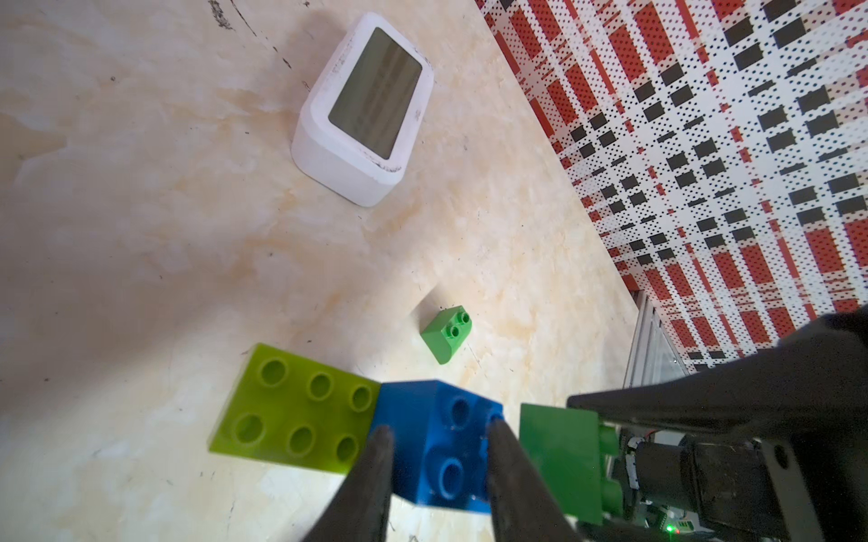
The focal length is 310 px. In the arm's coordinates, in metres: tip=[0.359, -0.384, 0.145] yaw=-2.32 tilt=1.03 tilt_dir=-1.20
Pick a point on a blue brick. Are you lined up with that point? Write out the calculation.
Blue brick: pixel (441, 446)
Going straight down, the gripper lands at: (438, 440)
Error right in the picture ≈ -0.003 m
Error up in the picture ≈ -0.001 m
Picture right, in the arm's axes = (cos(yaw), sin(yaw)) = (cos(-2.32), sin(-2.32)) = (-0.681, -0.732)
Picture up, in the arm's axes = (-sin(yaw), cos(yaw)) = (0.732, -0.681)
Move = error right × picture right + error up × picture up = -0.003 × (-0.681, -0.732) + (-0.001) × (0.732, -0.681) = (0.001, 0.003) m
New position = tip + move = (0.359, -0.384) + (0.001, 0.003) = (0.360, -0.381) m
Length of the move = √(0.001² + 0.003²) = 0.003 m
Lined up (within 0.02 m)? 0.003 < 0.02, so yes
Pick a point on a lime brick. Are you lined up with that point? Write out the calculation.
Lime brick: pixel (295, 413)
Going straight down, the gripper lands at: (438, 440)
Error right in the picture ≈ -0.038 m
Error up in the picture ≈ 0.007 m
Picture right, in the arm's axes = (cos(yaw), sin(yaw)) = (cos(-2.32), sin(-2.32)) = (-0.681, -0.732)
Picture up, in the arm's axes = (-sin(yaw), cos(yaw)) = (0.732, -0.681)
Move = error right × picture right + error up × picture up = -0.038 × (-0.681, -0.732) + 0.007 × (0.732, -0.681) = (0.031, 0.023) m
New position = tip + move = (0.359, -0.384) + (0.031, 0.023) = (0.390, -0.361) m
Length of the move = √(0.031² + 0.023²) = 0.039 m
Lined up (within 0.02 m)? 0.039 ≥ 0.02, so no
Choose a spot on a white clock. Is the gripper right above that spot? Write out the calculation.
White clock: pixel (361, 108)
Going straight down, the gripper lands at: (438, 440)
Error right in the picture ≈ -0.016 m
Error up in the picture ≈ 0.192 m
Picture right, in the arm's axes = (cos(yaw), sin(yaw)) = (cos(-2.32), sin(-2.32)) = (-0.681, -0.732)
Picture up, in the arm's axes = (-sin(yaw), cos(yaw)) = (0.732, -0.681)
Move = error right × picture right + error up × picture up = -0.016 × (-0.681, -0.732) + 0.192 × (0.732, -0.681) = (0.151, -0.119) m
New position = tip + move = (0.359, -0.384) + (0.151, -0.119) = (0.510, -0.503) m
Length of the move = √(0.151² + (-0.119)²) = 0.192 m
Lined up (within 0.02 m)? 0.192 ≥ 0.02, so no
